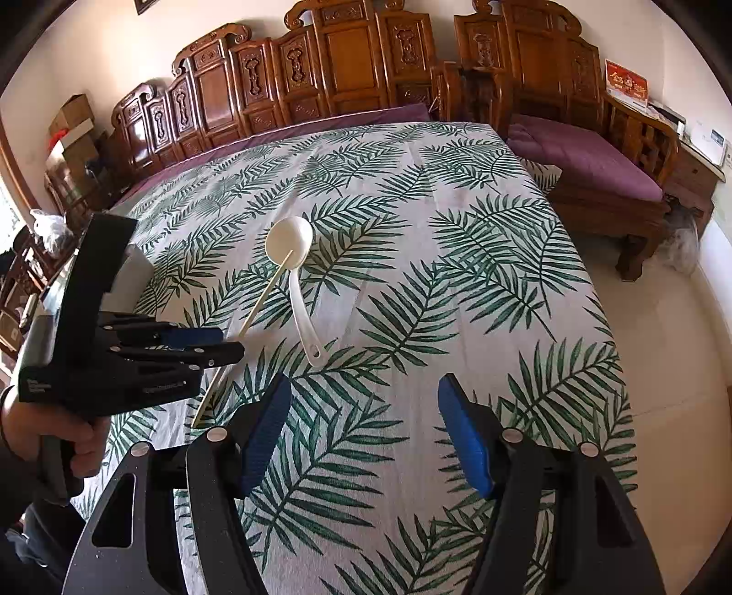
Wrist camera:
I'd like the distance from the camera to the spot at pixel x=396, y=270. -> 10.0 inches
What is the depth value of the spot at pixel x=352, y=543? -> 5.1 inches
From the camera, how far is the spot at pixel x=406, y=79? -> 34.0 inches
